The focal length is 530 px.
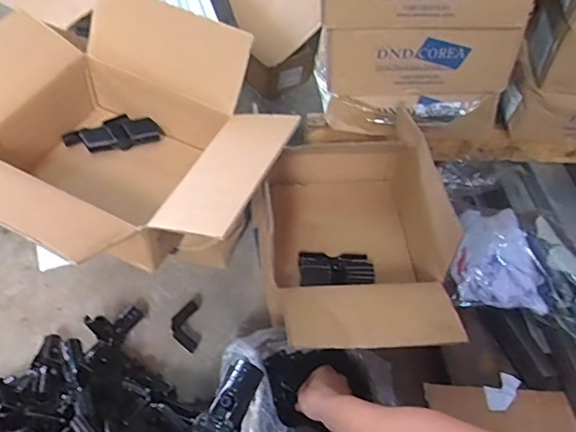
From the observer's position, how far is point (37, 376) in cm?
82.7

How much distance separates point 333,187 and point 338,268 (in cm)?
20.8

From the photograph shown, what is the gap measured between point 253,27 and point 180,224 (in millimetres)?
825

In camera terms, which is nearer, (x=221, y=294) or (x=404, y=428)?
(x=404, y=428)

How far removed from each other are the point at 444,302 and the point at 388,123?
1.182 ft

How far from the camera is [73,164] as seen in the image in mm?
970

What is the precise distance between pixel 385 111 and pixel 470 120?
0.527ft

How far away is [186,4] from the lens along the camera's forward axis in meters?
1.197

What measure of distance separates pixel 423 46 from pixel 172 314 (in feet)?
2.083

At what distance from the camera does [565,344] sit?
2.974ft

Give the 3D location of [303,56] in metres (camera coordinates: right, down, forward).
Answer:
(0.039, -0.402, 1.332)

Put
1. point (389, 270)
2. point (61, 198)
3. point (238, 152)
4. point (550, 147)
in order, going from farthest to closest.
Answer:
point (550, 147) > point (389, 270) > point (238, 152) > point (61, 198)

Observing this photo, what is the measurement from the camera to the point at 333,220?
1.036 m

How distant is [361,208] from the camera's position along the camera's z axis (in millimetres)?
1079

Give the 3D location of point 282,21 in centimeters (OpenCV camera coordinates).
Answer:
(-1.5, -48.6, 132.1)

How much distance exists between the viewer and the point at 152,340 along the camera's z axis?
924 millimetres

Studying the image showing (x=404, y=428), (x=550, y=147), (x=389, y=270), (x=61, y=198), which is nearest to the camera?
(x=404, y=428)

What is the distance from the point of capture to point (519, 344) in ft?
3.002

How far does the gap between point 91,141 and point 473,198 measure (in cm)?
76.2

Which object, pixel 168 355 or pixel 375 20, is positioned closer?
pixel 375 20

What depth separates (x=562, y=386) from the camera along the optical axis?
35.10 inches

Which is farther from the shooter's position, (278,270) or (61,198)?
(278,270)

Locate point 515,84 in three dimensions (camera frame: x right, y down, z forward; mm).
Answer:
(437, -252, 1012)
